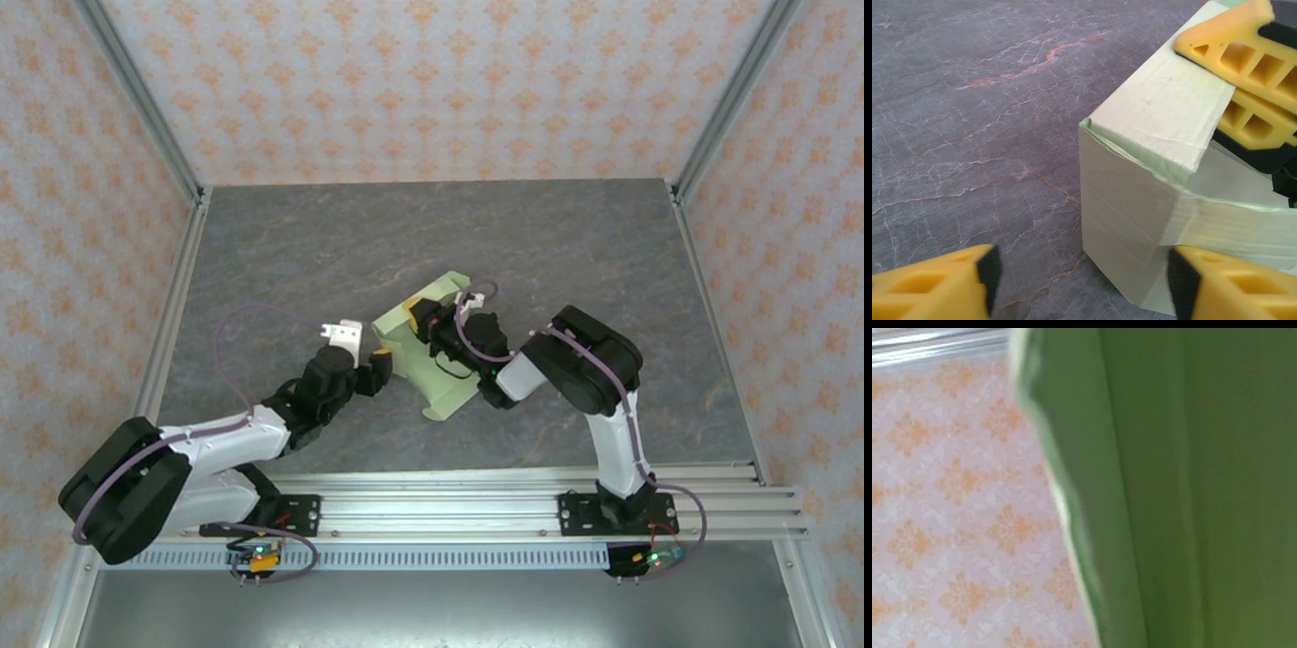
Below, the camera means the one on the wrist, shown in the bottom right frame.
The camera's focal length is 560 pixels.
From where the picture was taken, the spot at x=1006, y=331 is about 73 centimeters away.
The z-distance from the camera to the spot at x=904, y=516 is 71 centimeters.
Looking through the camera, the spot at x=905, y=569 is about 69 centimeters away.
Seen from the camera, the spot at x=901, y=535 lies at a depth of 71 centimeters.
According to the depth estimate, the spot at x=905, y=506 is 71 centimeters from the camera.
